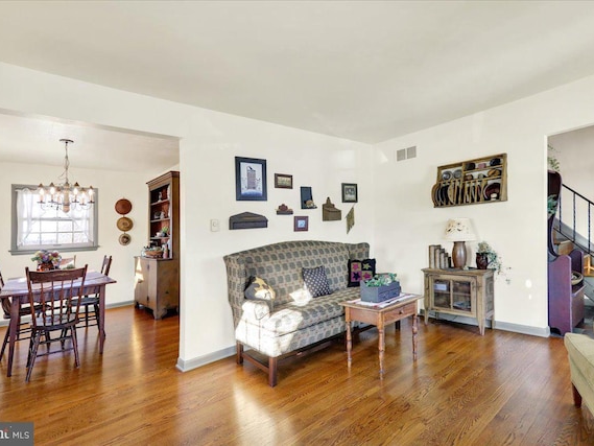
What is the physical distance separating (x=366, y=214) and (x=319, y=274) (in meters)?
1.69

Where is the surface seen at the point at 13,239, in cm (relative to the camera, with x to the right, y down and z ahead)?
(-444, 26, 498)

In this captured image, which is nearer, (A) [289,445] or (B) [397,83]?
(A) [289,445]

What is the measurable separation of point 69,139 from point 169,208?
5.35 feet

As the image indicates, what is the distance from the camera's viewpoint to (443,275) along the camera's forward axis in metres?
3.94

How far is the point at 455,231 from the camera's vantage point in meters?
3.82

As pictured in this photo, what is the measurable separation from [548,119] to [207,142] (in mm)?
3599

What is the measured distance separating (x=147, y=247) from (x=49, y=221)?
5.29ft

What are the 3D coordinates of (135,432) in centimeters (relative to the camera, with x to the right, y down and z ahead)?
(-104, 135, 205)

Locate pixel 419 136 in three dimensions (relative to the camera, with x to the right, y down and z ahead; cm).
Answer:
(172, -122, 453)

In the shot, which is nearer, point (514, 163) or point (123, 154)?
point (514, 163)

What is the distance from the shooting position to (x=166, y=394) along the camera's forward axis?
255cm

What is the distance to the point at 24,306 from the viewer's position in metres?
3.32

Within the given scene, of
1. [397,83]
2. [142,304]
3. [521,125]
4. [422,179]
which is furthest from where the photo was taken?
[142,304]

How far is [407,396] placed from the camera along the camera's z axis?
7.88 feet

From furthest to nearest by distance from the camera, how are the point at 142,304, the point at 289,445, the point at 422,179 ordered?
the point at 142,304 > the point at 422,179 > the point at 289,445

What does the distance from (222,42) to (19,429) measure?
2904 mm

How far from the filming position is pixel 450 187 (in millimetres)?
4108

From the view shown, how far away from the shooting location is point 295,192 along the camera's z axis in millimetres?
4070

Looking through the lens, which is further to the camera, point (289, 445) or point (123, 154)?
point (123, 154)

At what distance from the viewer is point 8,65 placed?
2.38m

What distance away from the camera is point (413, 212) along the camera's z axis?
460 cm

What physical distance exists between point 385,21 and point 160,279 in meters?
4.50
